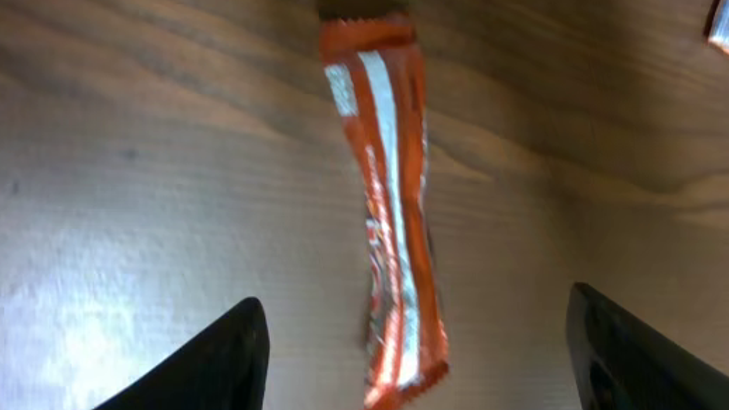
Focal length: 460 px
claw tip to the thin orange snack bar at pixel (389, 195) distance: 11 centimetres.
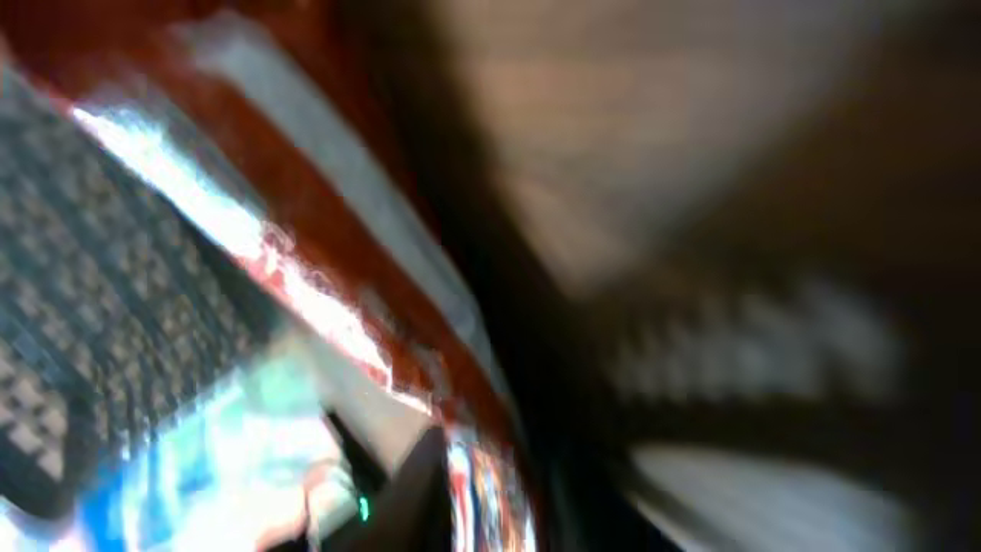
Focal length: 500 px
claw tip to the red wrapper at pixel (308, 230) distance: 5 centimetres.
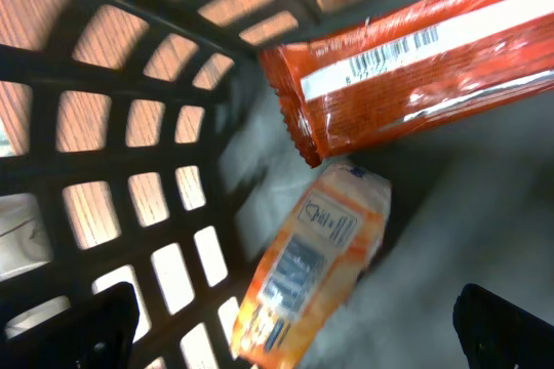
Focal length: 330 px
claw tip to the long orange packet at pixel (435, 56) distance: 9 centimetres.
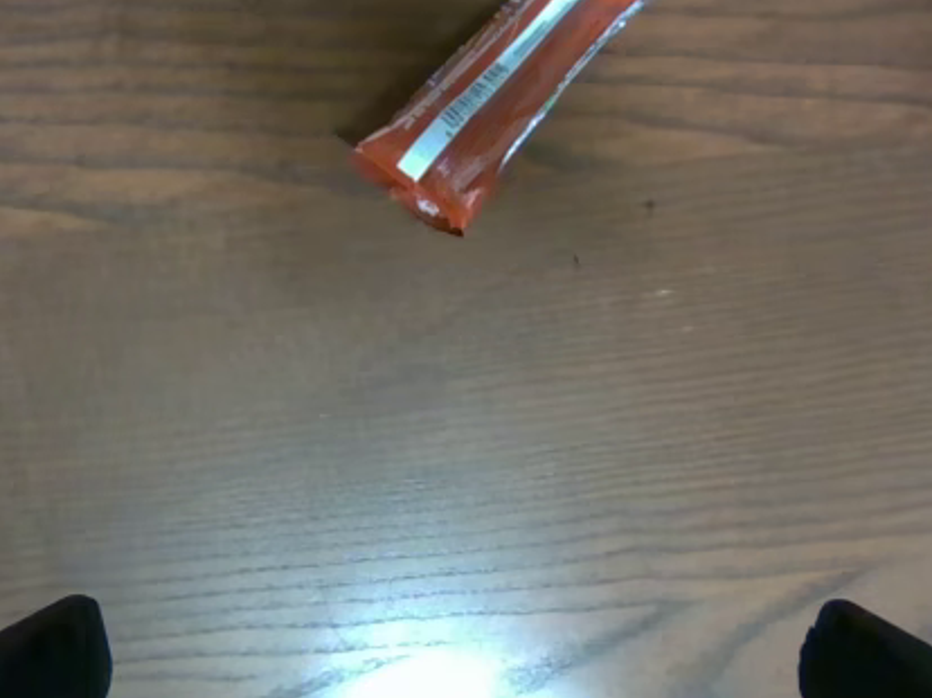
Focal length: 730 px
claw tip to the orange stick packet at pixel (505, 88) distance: 22 centimetres.
